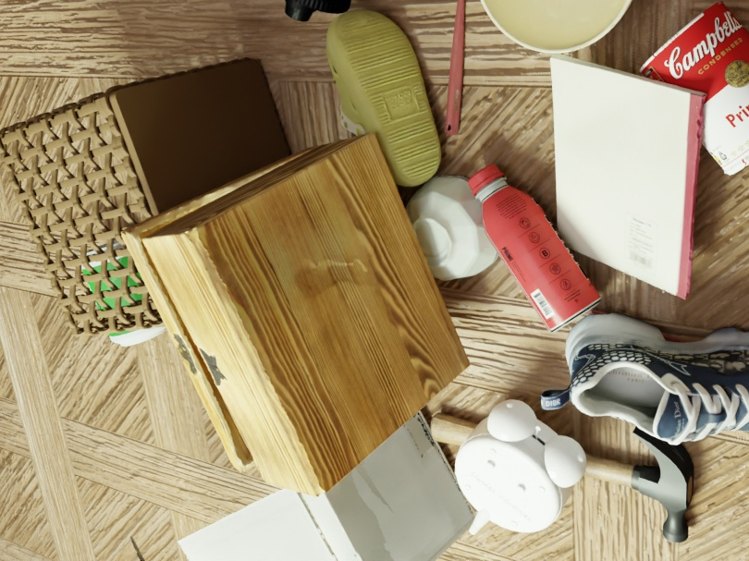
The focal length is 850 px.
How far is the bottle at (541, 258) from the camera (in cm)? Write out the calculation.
Edges: (480, 169), (577, 316)
Actual size parallel to the image plane: about 17.8 cm
Size in the image = sqrt((577 - 480)^2 + (316 - 169)^2) = 176 px
Depth = focal length * actual size / size in the image = 850 * 17.8 / 176 = 86.0 cm
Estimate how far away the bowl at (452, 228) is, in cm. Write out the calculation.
Edges: (434, 177), (473, 276)
Actual size parallel to the image plane: about 11.5 cm
Size in the image = sqrt((473 - 434)^2 + (276 - 177)^2) = 106 px
Depth = focal length * actual size / size in the image = 850 * 11.5 / 106 = 92.2 cm
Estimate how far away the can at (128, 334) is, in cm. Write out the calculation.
Edges: (95, 250), (141, 343)
Actual size parallel to the image plane: about 14.6 cm
Size in the image = sqrt((141 - 95)^2 + (343 - 250)^2) = 104 px
Depth = focal length * actual size / size in the image = 850 * 14.6 / 104 = 119.3 cm
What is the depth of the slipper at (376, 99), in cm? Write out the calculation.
Edges: (358, 10), (406, 187)
Actual size parallel to the image plane: about 19.3 cm
Size in the image = sqrt((406 - 358)^2 + (187 - 10)^2) = 183 px
Depth = focal length * actual size / size in the image = 850 * 19.3 / 183 = 89.6 cm
